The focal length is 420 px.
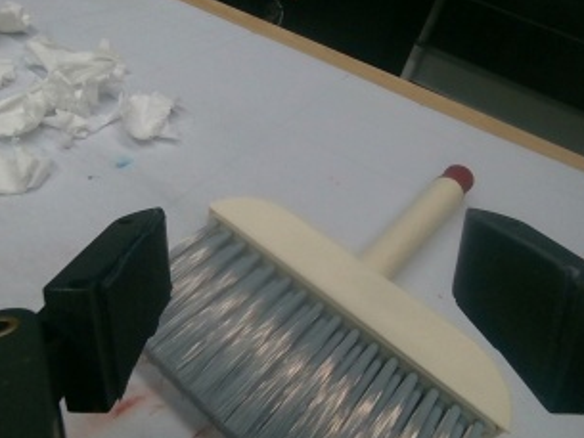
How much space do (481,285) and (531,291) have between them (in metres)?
0.01

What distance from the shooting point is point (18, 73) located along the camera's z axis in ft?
0.98

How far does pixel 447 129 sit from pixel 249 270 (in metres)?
0.26

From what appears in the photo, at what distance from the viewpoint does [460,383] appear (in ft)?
0.62

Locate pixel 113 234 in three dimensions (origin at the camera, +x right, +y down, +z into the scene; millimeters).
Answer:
(-36, 3, 82)

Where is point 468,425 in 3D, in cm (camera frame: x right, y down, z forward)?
(7.5, 8.9, 17.9)

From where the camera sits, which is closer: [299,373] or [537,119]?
[299,373]

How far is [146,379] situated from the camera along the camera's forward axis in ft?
0.53

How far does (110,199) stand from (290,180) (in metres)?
0.11

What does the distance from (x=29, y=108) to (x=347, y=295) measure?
230mm

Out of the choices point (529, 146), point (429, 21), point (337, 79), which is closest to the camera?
point (337, 79)

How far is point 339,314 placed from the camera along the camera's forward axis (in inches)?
8.15

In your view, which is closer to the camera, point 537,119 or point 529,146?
point 529,146

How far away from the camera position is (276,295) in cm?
20.9

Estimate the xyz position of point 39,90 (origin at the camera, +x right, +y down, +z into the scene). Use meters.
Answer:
(-0.171, -0.087, 0.275)

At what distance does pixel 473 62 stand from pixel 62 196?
1600 millimetres

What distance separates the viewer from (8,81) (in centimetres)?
28.9

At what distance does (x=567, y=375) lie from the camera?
0.234 feet

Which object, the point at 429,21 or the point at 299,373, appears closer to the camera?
the point at 299,373

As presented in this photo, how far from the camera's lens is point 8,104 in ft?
0.87

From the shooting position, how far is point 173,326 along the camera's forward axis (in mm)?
183

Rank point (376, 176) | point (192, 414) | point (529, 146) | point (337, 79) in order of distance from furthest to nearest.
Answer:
point (529, 146) > point (337, 79) > point (376, 176) > point (192, 414)

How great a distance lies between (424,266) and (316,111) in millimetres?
173
